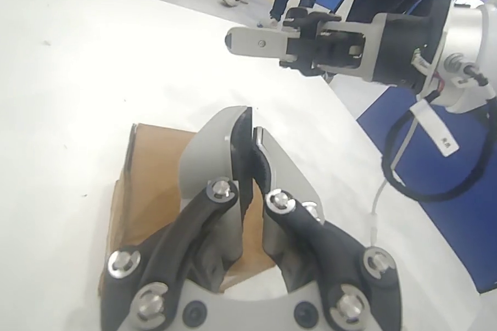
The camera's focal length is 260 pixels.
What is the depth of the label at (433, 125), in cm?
15.3
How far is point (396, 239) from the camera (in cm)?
32.9
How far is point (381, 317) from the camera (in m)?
0.062
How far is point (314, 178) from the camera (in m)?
0.334
